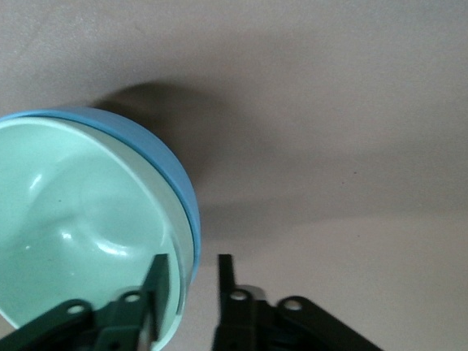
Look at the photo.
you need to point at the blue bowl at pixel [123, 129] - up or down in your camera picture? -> up
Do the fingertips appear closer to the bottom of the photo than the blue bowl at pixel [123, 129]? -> yes
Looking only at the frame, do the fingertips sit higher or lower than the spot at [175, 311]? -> higher
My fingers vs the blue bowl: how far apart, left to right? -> 29 mm left
